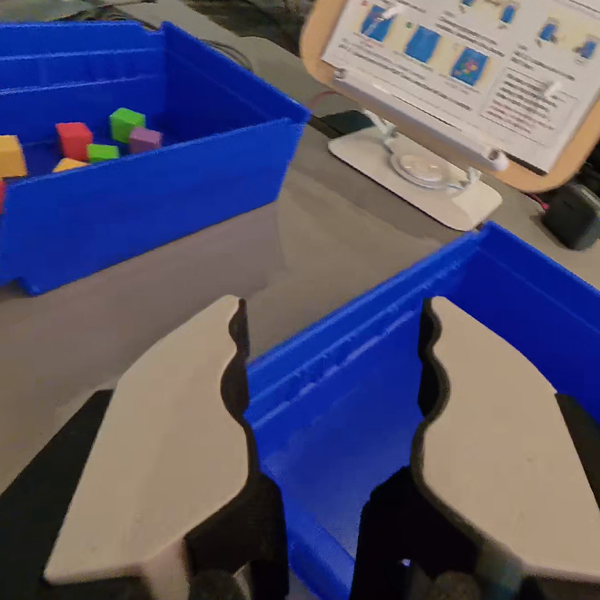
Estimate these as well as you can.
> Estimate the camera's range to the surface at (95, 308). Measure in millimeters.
365 mm
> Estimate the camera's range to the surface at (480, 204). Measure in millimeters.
635 mm
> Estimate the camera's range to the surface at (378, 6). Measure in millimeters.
534 mm
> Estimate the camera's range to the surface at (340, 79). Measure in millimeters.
532 mm
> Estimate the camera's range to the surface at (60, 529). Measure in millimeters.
67 mm
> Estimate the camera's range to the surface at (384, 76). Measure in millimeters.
531 mm
